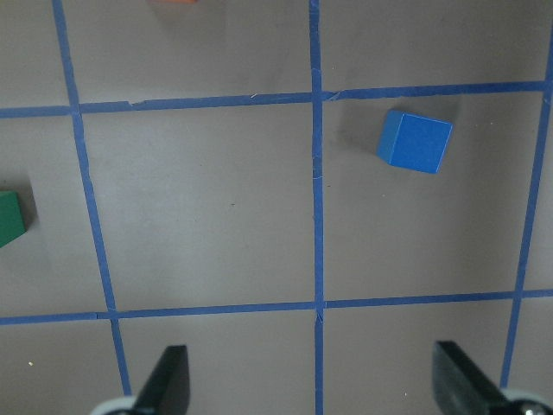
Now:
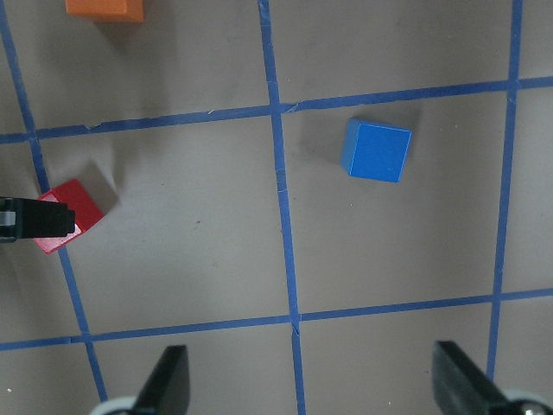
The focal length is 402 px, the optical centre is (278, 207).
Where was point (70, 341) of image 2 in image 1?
[96, 317]
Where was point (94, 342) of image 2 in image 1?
[120, 319]
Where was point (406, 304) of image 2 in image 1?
[429, 297]
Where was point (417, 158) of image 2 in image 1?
[452, 153]
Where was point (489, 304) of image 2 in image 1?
[510, 301]
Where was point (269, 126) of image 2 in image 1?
[309, 113]
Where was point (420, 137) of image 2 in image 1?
[456, 131]
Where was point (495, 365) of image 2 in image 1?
[511, 362]
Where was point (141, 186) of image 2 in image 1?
[179, 165]
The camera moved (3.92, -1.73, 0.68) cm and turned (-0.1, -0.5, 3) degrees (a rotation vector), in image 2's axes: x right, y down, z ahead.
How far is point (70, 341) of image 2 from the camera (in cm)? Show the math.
Same point in image 1: (96, 317)
Lens distortion: small
Corrected for the turn = (96, 317) rotated by (0.1, 0.5, -3) degrees = (106, 325)
Disparity in x = 106 - 70 = 36 px
Pixels from centre = 106 - 278 = -172 px
Depth = (focal length · move right - pixels from centre · move ahead) / disparity = (402 · 3.92 - (-172) · 0.68) / 36 = (1575.84 - (-116.96)) / 36 = 1692.8 / 36 = 47.0 cm
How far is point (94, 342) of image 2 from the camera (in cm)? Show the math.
Same point in image 1: (120, 319)
Lens distortion: small
Corrected for the turn = (120, 319) rotated by (0.1, 0.5, -3) degrees = (130, 326)
Disparity in x = 130 - 94 = 36 px
Pixels from centre = 130 - 278 = -148 px
Depth = (focal length · move right - pixels from centre · move ahead) / disparity = (402 · 3.92 - (-148) · 0.68) / 36 = (1575.84 - (-100.64)) / 36 = 1676.48 / 36 = 46.6 cm
